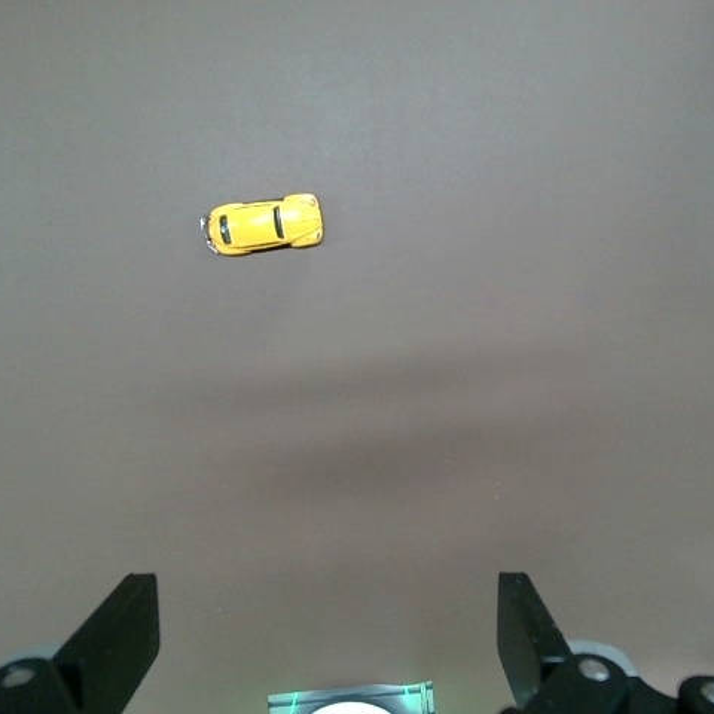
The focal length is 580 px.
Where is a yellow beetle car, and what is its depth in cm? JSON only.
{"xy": [237, 229], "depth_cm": 52.4}
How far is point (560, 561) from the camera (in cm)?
64.3
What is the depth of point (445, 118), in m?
0.533
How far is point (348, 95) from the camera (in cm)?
52.7
